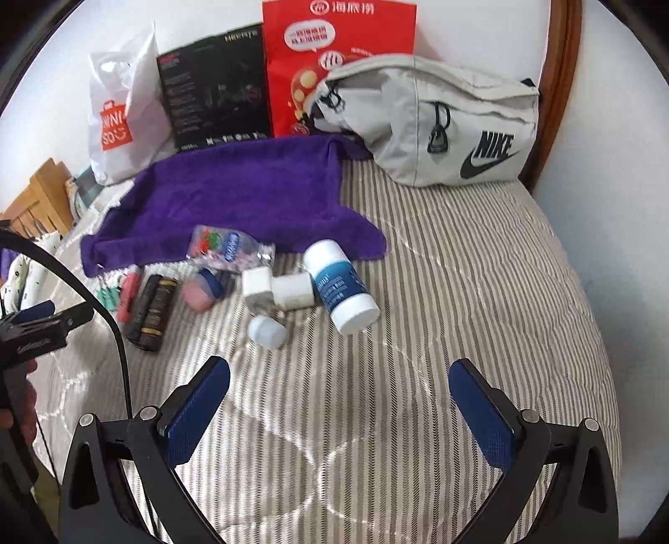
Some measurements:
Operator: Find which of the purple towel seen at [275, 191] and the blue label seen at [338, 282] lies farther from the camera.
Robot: The purple towel sits farther back.
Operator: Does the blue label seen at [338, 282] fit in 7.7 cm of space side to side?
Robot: Yes.
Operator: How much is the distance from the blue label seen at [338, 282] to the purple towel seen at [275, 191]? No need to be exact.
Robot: They're about 0.18 m apart.
